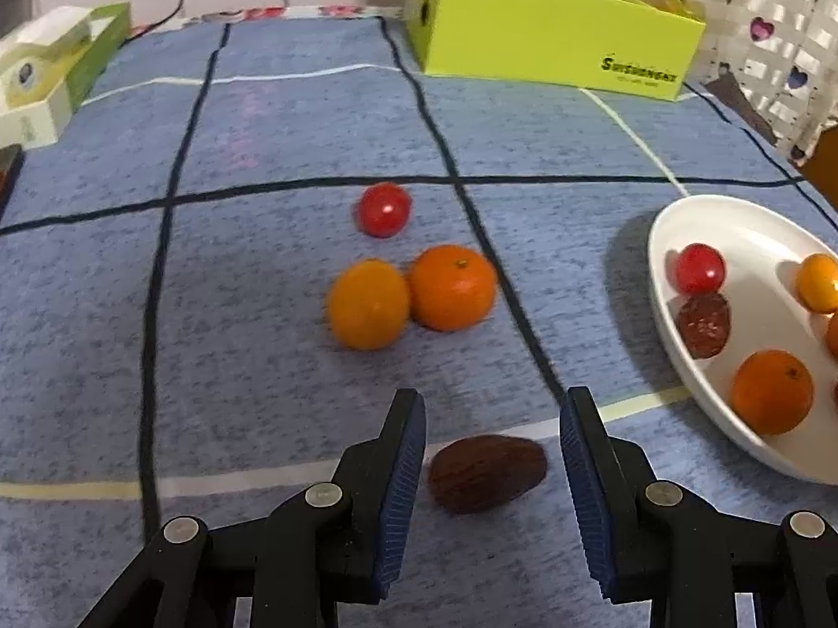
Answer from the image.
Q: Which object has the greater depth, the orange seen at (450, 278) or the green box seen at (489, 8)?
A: the green box
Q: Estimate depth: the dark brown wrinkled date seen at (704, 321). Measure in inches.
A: 8.1 inches
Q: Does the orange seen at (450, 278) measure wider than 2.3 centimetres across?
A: yes
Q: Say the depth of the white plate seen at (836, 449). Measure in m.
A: 0.192 metres
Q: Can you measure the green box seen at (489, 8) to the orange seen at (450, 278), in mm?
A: 268 millimetres
